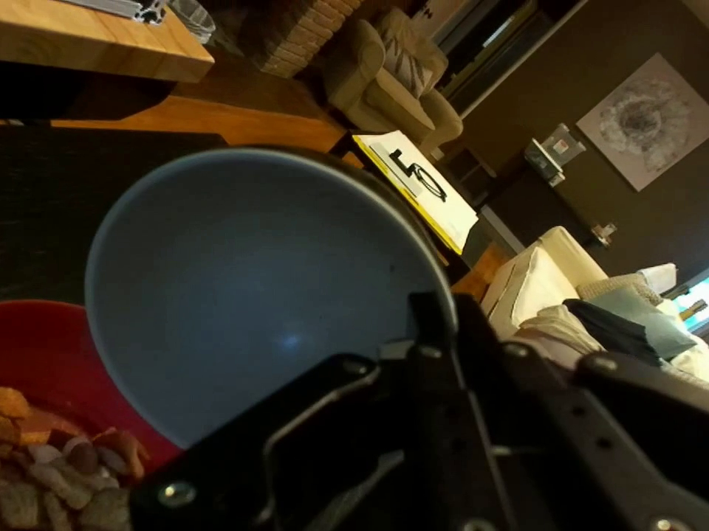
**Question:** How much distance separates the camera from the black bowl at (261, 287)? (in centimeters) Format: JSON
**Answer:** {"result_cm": 20}

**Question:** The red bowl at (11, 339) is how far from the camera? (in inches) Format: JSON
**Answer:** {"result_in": 8}

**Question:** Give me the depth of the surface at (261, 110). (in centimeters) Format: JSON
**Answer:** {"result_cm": 306}

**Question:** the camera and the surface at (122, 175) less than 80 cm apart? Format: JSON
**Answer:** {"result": true}

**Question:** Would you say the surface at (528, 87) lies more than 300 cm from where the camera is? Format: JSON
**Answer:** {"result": true}

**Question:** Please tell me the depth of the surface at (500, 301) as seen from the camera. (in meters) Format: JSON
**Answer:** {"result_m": 2.81}

